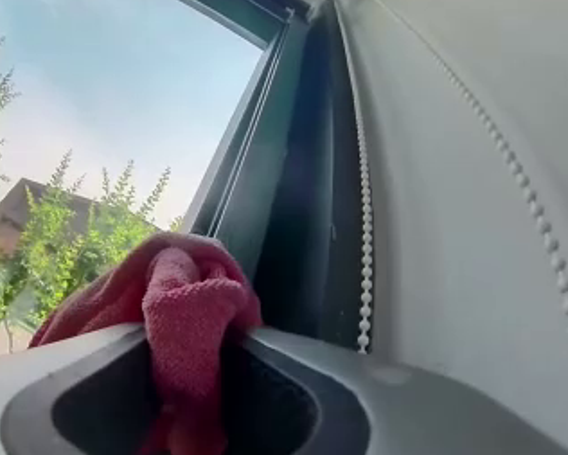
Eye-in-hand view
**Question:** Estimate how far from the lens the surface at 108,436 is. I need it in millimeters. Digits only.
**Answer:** 62

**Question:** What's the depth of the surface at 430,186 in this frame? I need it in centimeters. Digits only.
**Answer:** 14.6

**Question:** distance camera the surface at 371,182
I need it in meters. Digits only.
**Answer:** 0.187

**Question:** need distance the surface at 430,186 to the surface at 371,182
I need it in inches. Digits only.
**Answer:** 1.8

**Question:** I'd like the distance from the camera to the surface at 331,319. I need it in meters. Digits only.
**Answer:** 0.128

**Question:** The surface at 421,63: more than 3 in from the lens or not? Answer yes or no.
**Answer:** Yes.

